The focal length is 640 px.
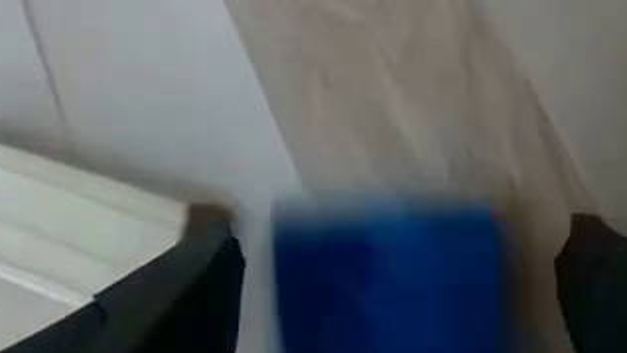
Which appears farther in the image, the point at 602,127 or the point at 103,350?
the point at 602,127

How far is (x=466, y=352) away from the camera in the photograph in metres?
0.11

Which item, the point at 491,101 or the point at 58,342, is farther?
the point at 491,101

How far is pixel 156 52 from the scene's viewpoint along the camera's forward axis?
0.13m

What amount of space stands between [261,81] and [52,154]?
0.05 m

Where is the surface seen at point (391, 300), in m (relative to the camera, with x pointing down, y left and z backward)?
(0.021, -0.014, -0.112)

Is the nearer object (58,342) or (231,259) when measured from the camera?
(58,342)

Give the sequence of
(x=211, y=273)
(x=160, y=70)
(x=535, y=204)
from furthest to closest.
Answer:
(x=160, y=70)
(x=535, y=204)
(x=211, y=273)

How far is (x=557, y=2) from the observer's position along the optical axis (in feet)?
0.36

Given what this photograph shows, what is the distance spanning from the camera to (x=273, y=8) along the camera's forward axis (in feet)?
0.41

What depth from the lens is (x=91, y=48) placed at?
0.14m

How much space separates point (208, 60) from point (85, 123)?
0.03m

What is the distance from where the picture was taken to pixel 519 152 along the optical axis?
110 mm

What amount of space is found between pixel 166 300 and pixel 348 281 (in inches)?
1.80

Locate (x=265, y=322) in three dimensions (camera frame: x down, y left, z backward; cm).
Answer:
(2.7, 0.9, -12.0)

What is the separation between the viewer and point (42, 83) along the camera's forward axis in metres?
0.14

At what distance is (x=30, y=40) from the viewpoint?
0.459 ft

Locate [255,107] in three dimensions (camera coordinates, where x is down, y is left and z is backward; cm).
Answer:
(-1.4, 1.1, -12.4)

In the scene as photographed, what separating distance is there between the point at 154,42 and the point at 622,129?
0.299 feet

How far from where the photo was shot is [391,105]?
117 millimetres

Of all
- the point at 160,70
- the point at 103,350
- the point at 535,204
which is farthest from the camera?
the point at 160,70

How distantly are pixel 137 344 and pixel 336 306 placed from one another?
5.4 cm

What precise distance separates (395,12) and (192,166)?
0.162 feet
